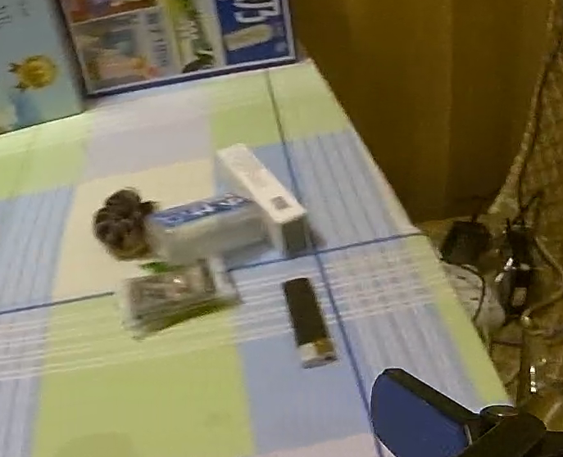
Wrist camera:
less depth (the surface at (24, 348) vs the surface at (236, 29)) - The surface at (24, 348)
shallower of the surface at (230, 447) and the surface at (1, 154) - The surface at (230, 447)
measured depth of the surface at (207, 34) - 74.8 cm
